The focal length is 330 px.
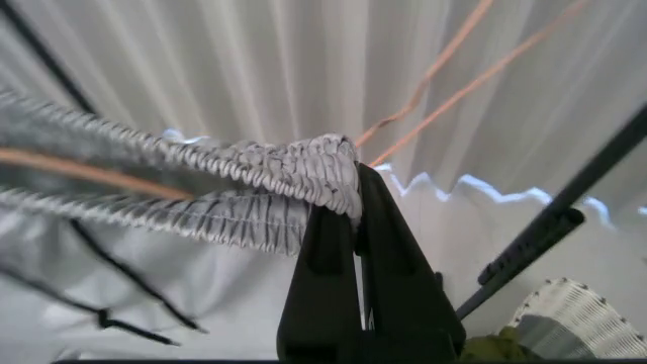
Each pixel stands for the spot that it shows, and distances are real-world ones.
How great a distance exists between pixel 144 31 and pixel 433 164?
1.109 m

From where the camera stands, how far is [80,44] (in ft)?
3.780

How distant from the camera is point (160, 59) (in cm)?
115.7

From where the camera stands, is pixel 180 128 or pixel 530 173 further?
pixel 180 128

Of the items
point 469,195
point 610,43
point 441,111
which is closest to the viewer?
point 610,43

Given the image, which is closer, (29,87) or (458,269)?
(458,269)

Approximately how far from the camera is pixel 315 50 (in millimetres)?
992

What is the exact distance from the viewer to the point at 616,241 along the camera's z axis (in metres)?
1.145

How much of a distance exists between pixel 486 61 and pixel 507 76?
0.273 ft

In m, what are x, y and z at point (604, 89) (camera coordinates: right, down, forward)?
(0.764, -0.242, 0.876)

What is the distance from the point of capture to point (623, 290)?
1042mm

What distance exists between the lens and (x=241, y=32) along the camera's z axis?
3.292ft

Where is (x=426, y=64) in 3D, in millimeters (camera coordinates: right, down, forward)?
(295, -326, 927)

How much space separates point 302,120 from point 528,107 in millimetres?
733

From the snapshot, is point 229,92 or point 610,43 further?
point 229,92

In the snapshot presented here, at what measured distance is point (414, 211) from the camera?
1249 mm

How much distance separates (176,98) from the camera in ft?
4.290

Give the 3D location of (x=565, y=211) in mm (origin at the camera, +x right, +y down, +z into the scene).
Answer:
(300, 41, 398)

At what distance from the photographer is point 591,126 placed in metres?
0.968

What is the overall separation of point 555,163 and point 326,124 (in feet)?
2.660

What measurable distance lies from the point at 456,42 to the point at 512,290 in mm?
800

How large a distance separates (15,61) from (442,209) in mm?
1789

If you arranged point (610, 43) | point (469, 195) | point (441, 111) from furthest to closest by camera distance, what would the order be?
point (469, 195) > point (441, 111) > point (610, 43)
